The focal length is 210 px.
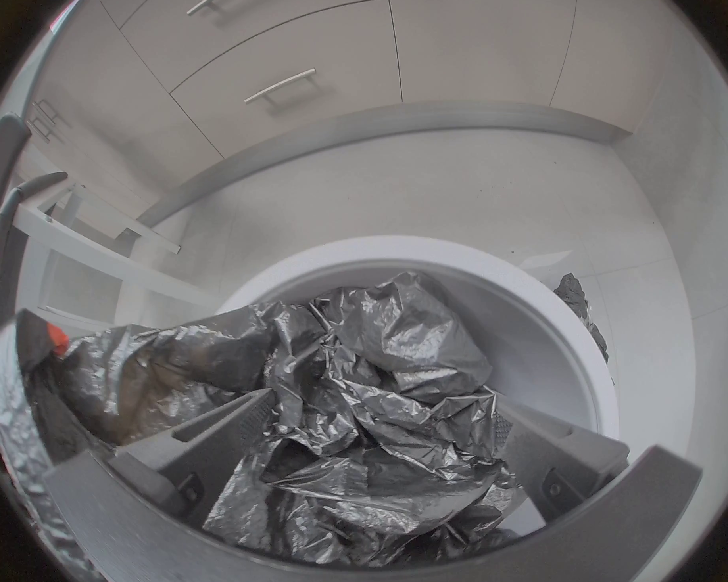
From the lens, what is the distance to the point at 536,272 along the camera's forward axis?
294 millimetres

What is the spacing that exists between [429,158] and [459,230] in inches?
8.15

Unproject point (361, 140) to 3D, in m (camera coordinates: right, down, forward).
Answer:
(-0.007, -0.406, 0.478)

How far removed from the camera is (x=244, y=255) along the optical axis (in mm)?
433

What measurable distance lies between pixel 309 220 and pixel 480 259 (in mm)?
404

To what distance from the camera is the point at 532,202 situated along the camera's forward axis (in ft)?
1.088

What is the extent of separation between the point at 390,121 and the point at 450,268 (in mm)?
543

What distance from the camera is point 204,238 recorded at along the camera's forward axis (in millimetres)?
494

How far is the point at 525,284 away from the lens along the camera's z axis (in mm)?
71

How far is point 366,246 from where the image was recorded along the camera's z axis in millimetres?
92

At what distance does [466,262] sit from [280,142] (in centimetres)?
60.3

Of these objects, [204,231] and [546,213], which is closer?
[546,213]

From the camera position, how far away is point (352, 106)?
34.3 centimetres

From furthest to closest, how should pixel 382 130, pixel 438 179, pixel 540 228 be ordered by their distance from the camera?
pixel 382 130 → pixel 438 179 → pixel 540 228

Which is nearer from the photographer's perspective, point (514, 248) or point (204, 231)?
point (514, 248)

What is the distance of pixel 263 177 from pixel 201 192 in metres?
0.273

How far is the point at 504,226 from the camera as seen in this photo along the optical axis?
1.084ft

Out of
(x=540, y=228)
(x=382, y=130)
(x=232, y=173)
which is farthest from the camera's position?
(x=232, y=173)

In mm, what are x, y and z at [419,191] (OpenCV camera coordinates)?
(114, -204, 388)

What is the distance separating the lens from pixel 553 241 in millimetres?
301

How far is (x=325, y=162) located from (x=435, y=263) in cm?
52.2

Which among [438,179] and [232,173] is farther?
[232,173]

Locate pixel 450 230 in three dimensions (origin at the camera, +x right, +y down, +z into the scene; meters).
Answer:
(0.158, -0.111, 0.349)
